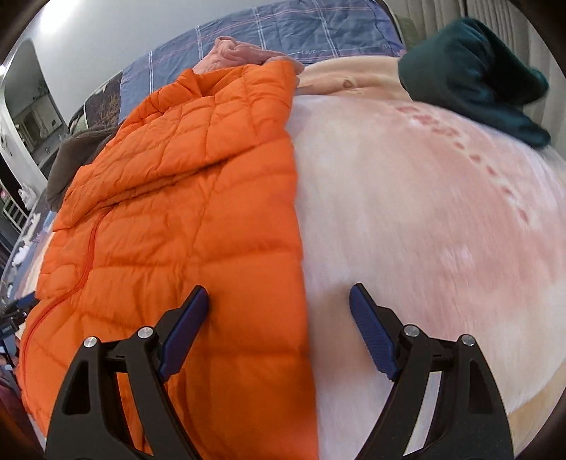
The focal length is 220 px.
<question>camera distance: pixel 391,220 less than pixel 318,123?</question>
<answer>Yes</answer>
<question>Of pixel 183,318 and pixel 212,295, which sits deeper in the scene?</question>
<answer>pixel 212,295</answer>
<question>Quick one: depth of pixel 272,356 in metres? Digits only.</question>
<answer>0.082</answer>
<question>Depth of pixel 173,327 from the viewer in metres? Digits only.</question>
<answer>0.074</answer>
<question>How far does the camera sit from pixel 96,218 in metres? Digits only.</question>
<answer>0.184</answer>
